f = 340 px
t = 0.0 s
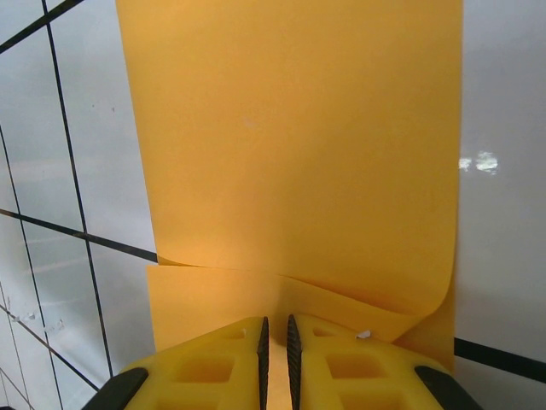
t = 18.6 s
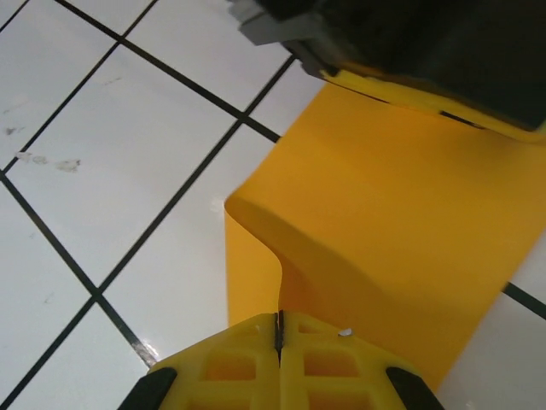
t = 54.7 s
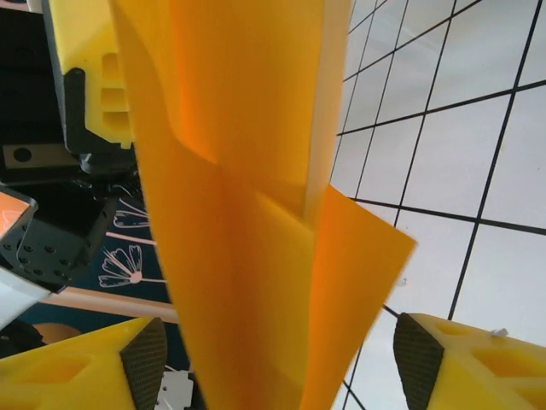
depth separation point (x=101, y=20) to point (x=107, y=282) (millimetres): 601
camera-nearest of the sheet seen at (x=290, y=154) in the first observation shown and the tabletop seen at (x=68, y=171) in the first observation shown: sheet
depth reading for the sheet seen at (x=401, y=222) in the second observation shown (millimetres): 119
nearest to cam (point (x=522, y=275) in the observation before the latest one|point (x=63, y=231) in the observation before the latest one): point (x=522, y=275) in the observation before the latest one
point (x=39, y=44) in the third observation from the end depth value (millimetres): 157
